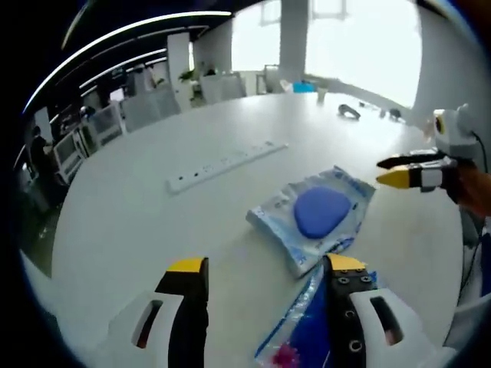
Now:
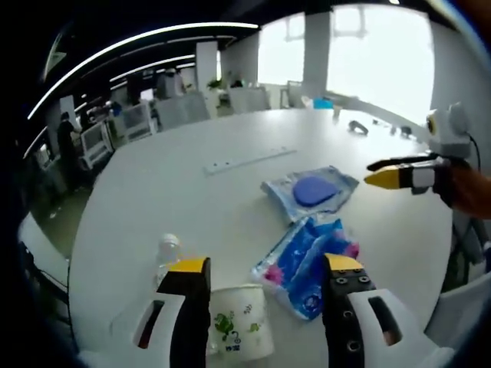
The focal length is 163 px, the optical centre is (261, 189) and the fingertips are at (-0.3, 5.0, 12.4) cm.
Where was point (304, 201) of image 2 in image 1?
[311, 231]
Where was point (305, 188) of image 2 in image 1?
[310, 209]
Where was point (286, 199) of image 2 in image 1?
[286, 232]
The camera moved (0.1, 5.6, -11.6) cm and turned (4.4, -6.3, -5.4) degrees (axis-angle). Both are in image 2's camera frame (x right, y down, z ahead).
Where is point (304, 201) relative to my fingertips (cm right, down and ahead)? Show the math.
In image 1: (311, 231)
Lens distortion: small
With the camera's turn undone = (311, 231) rotated by (-4.4, 6.3, 5.4) degrees = (328, 252)
Parallax in y = 252 − 201 = 51 px
Pixels from centre = 252 − 189 = 63 px
Depth = (focal length × move down − pixels from centre × move ahead) ÷ parallax = (163 × 5.6 − 63 × (-11.6)) ÷ 51 = (912.8 − (-730.8)) ÷ 51 = 1643.6 ÷ 51 = 32.2 cm
Right of the camera ≈ 8.7 cm
Down from the camera ≈ 2.4 cm
From the fingertips = (right, down, depth) − fingertips = (8.7, 2.4, 32.2) − (-0.3, 5.0, 12.4) = (9.0, -2.6, 19.8) cm
Between the fingers? no
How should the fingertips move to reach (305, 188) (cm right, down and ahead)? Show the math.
In image 1: (310, 209)
Lens distortion: small
With the camera's turn undone = (310, 209) rotated by (-4.4, 6.3, 5.4) degrees = (328, 229)
Parallax in y = 229 − 188 = 41 px
Pixels from centre = 229 − 189 = 40 px
Depth = (focal length × move down − pixels from centre × move ahead) ÷ parallax = (163 × 5.6 − 40 × (-11.6)) ÷ 41 = (912.8 − (-464)) ÷ 41 = 1376.8 ÷ 41 = 33.6 cm
Right of the camera ≈ 9.4 cm
Down from the camera ≈ 0.0 cm
From the fingertips = (right, down, depth) − fingertips = (9.4, 0.0, 33.6) − (-0.3, 5.0, 12.4) = (9.7, -5.0, 21.2) cm
Between the fingers? no
